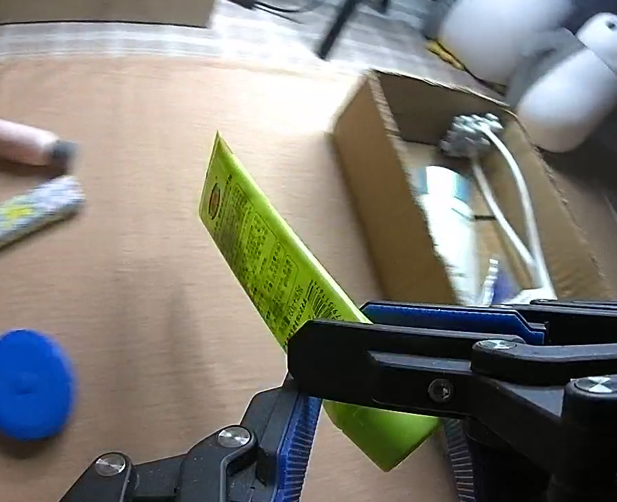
Query: I want to know how far the tan cloth-covered table at <139, 299> is from the camera.
A: 10 cm B: 21 cm
Result: B
Query: Tell me how far it is between the open brown cardboard box at <373, 162> and point <135, 329>.
A: 9 cm B: 18 cm
Result: B
Query: If I'm looking through this camera, how far away is the open brown cardboard box at <373, 162>?
A: 52 cm B: 15 cm C: 8 cm D: 27 cm
Result: D
